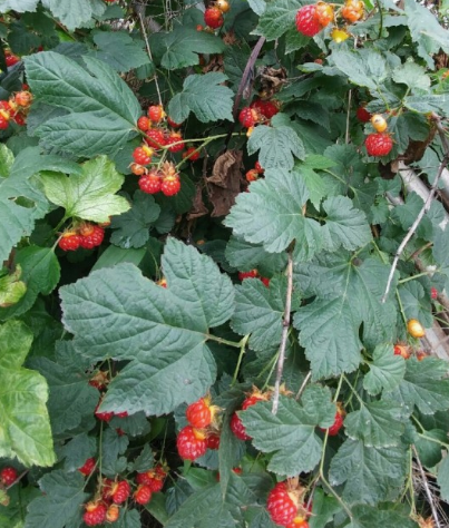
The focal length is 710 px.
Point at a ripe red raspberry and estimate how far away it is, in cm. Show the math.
Pixel: (191, 443)
Edge pixels: (191, 426), (192, 459)
Apparent size = sqrt((192 - 191)^2 + (459 - 426)^2) = 33 px
Physical size: about 1.4 cm
Depth = focal length * physical size / apparent size = 710 * 1.4 / 33 = 30.1 cm
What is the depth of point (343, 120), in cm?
42.7
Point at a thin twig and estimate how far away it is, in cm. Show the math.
Pixel: (284, 331)
Edge pixels: (274, 413), (292, 250)
Apparent size = sqrt((292 - 274)^2 + (413 - 250)^2) = 164 px
Physical size: about 7.3 cm
Depth = focal length * physical size / apparent size = 710 * 7.3 / 164 = 31.6 cm
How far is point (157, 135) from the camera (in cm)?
39.3
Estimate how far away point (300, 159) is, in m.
0.382
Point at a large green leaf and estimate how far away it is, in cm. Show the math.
Pixel: (152, 328)
Edge pixels: (103, 408), (214, 263)
Apparent size = sqrt((214 - 103)^2 + (408 - 263)^2) = 183 px
Physical size: about 7.7 cm
Depth = focal length * physical size / apparent size = 710 * 7.7 / 183 = 29.9 cm
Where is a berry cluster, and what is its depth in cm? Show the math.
Pixel: (198, 430)
Edge pixels: (189, 459), (208, 396)
Apparent size = sqrt((208 - 189)^2 + (459 - 396)^2) = 66 px
Physical size: about 2.9 cm
Depth = focal length * physical size / apparent size = 710 * 2.9 / 66 = 31.2 cm
